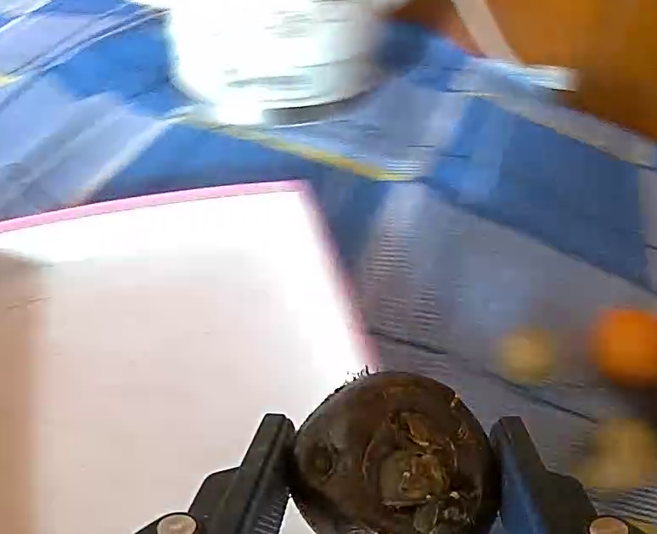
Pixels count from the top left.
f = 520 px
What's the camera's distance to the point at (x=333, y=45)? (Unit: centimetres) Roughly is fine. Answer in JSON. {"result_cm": 31}
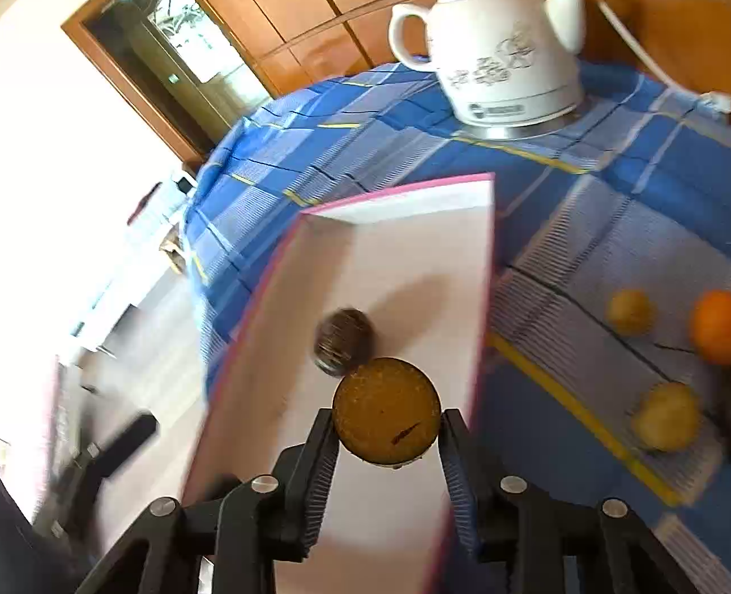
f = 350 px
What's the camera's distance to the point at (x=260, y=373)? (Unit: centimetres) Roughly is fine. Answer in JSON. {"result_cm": 27}
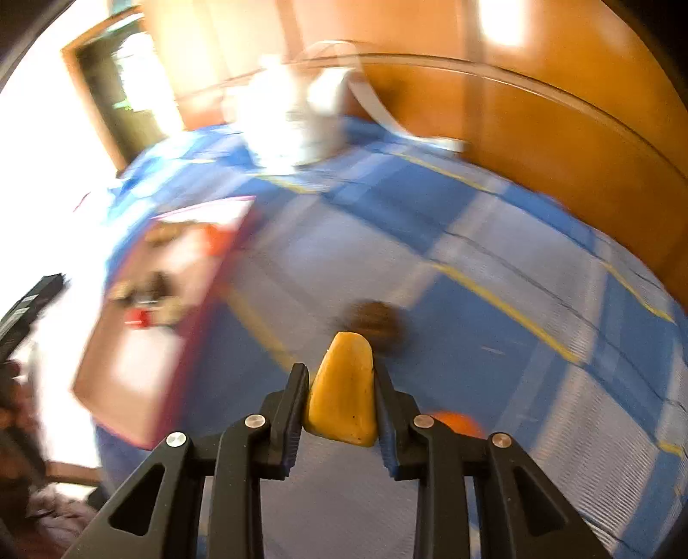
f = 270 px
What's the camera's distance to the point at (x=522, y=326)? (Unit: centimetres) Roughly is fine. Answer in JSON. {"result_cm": 19}
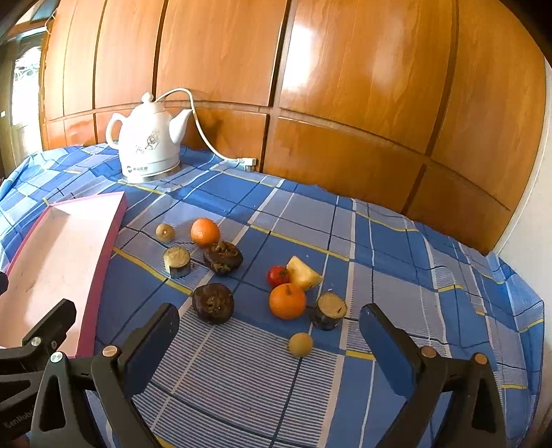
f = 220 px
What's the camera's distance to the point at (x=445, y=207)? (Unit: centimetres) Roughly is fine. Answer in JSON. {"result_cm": 45}
